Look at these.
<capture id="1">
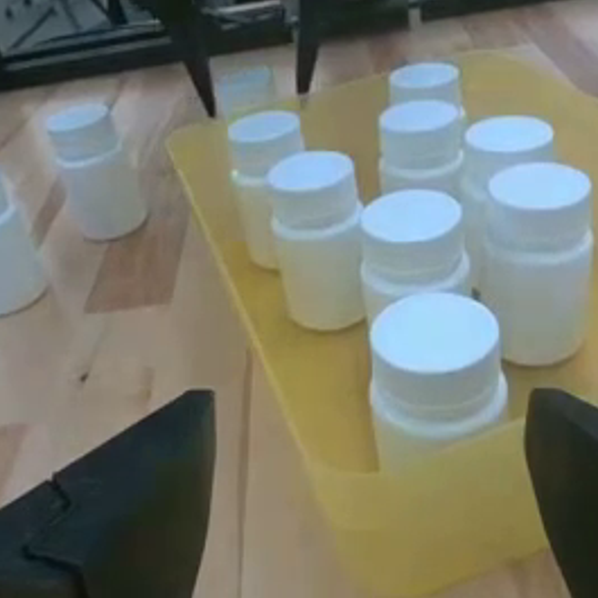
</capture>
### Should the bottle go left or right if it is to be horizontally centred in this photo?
Left.

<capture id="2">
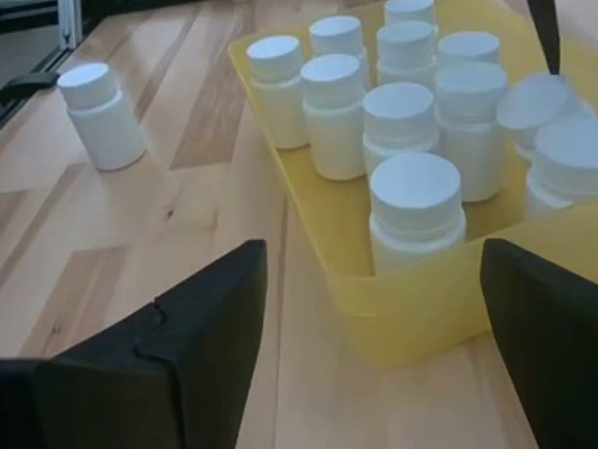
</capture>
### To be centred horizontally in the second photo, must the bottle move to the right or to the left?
Left.

